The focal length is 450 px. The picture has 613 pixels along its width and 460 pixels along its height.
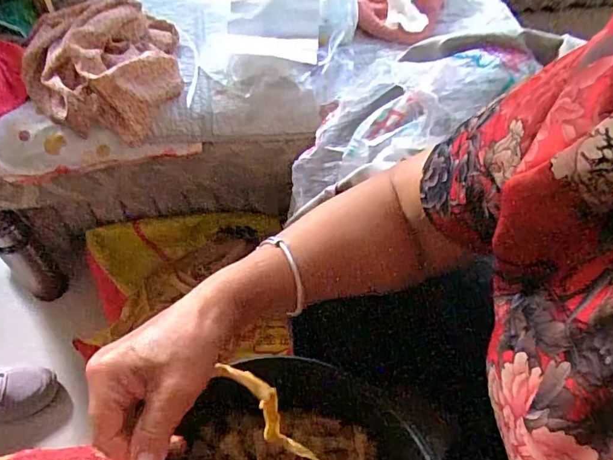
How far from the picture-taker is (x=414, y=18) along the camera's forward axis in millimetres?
792

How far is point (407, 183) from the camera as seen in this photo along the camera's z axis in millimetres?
376

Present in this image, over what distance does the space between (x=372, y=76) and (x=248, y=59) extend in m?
0.241

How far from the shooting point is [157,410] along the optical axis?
0.826ft

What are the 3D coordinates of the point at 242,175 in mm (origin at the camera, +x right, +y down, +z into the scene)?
(-109, -90, 747)

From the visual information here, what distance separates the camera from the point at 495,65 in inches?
21.88

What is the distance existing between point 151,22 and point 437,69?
1.646 feet

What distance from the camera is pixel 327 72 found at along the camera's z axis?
0.685m

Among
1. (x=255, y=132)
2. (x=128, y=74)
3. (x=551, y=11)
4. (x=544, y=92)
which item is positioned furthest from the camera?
(x=551, y=11)

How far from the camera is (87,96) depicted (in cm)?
62.5

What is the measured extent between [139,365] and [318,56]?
1.889 ft

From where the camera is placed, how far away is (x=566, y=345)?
9.98 inches

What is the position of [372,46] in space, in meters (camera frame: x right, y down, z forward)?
(0.104, -0.295, 0.752)

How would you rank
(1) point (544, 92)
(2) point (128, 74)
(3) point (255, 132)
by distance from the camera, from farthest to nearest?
(3) point (255, 132) → (2) point (128, 74) → (1) point (544, 92)

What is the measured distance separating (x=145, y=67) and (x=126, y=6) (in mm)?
122

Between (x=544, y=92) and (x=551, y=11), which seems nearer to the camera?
(x=544, y=92)

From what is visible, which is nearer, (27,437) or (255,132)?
(255,132)

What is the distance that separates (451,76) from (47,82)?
21.56 inches

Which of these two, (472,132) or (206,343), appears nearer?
(206,343)

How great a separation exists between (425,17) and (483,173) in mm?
582

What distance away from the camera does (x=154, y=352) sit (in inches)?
10.19

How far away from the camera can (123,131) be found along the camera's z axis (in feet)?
2.133

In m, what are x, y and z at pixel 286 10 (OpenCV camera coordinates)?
(-0.033, -0.339, 0.714)
